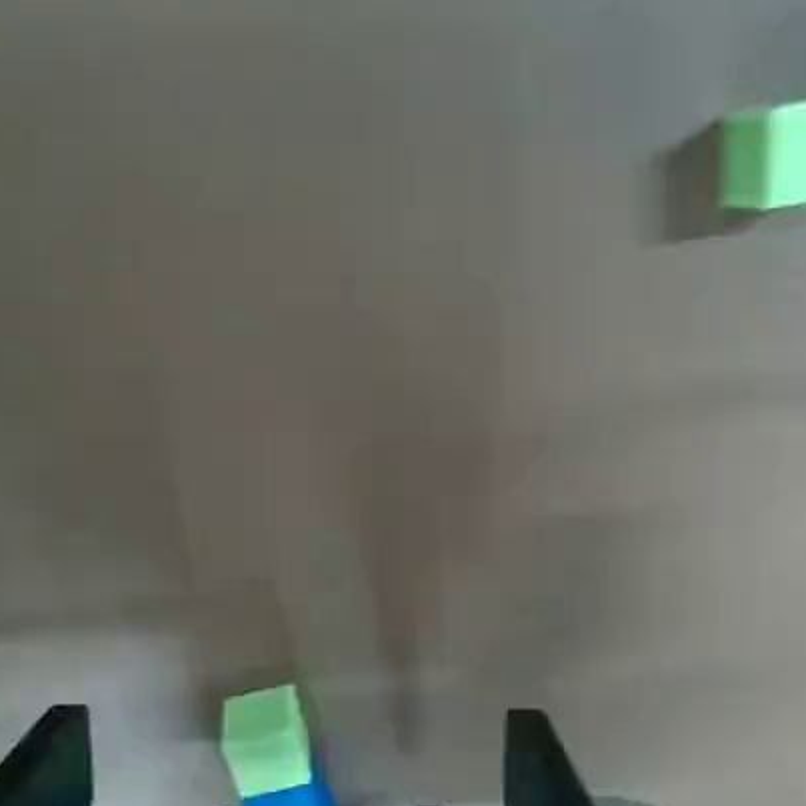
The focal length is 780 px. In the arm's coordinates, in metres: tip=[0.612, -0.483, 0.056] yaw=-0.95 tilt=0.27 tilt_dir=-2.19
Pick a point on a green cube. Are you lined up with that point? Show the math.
Green cube: at (793, 151)
Where the gripper would land: (296, 589)
Gap right in the picture ≈ 0.109 m
Gap up in the picture ≈ 0.106 m
Picture right, in the arm's axes = (cos(yaw), sin(yaw)) = (cos(-0.95), sin(-0.95)) = (0.582, -0.813)
Picture up, in the arm's axes = (-sin(yaw), cos(yaw)) = (0.813, 0.582)
Move = gap right × picture right + gap up × picture up = 0.109 × (0.582, -0.813) + 0.106 × (0.813, 0.582) = (0.150, -0.027) m
New position = tip + move = (0.612, -0.483) + (0.150, -0.027) = (0.762, -0.510) m
Length of the move = √(0.150² + (-0.027)²) = 0.152 m
Lined up (within 0.02 m)? 0.152 ≥ 0.02, so no
